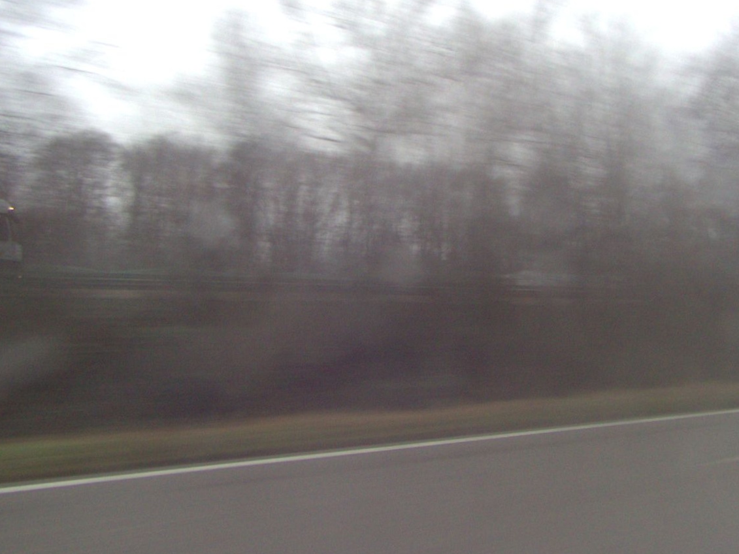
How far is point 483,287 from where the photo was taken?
13.5 meters

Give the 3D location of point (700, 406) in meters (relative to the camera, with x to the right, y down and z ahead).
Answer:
(4.76, 1.79, 9.34)

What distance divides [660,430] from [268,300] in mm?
6456

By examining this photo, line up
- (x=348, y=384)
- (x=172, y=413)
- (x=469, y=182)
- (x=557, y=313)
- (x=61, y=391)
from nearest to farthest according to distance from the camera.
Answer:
(x=61, y=391) → (x=172, y=413) → (x=348, y=384) → (x=557, y=313) → (x=469, y=182)

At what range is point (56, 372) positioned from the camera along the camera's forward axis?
9.15 metres

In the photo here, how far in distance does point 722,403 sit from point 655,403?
116 centimetres

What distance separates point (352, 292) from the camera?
12.4 metres

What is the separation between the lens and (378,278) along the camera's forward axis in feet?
40.9

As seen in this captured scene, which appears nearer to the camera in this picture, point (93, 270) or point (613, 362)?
point (93, 270)

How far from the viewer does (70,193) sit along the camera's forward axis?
449 inches

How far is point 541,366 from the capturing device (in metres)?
14.2

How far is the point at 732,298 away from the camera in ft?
57.7

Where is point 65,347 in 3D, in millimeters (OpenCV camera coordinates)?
(-4106, 922, 8547)

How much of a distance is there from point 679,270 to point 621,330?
2144 mm

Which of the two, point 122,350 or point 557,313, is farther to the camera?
point 557,313

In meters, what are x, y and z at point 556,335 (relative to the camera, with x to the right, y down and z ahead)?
(4.15, 1.26, 14.39)

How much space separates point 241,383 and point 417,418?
388cm

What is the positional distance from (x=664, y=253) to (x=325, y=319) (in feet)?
32.6

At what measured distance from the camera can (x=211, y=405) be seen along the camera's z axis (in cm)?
1094

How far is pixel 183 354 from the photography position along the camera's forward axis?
1031 cm

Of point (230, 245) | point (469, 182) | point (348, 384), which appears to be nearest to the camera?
point (230, 245)

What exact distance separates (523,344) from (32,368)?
942 centimetres

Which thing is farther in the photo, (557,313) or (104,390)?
(557,313)
